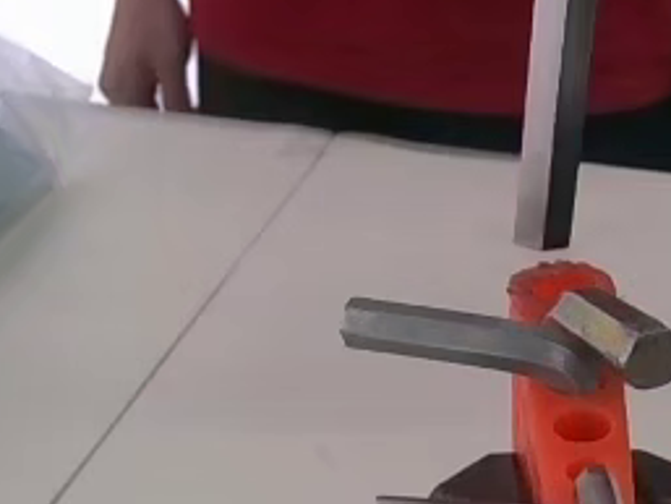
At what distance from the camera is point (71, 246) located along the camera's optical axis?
48.6 centimetres

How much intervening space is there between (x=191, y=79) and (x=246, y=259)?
34.6cm

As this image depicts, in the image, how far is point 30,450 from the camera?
13.46 inches

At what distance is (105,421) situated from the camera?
1.173ft

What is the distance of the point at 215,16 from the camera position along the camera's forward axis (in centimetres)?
73.5

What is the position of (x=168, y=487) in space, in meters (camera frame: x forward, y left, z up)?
(0.325, 0.052, -0.074)

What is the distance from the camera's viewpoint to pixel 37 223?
1.667 ft

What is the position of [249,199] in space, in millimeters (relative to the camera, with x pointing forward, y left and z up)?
(552, 43, 26)

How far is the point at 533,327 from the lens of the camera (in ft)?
0.285

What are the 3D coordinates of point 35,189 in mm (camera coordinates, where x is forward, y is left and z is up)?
(515, 139, 28)

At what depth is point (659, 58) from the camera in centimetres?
68.7

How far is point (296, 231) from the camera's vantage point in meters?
0.516

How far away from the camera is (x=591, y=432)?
8.3 centimetres
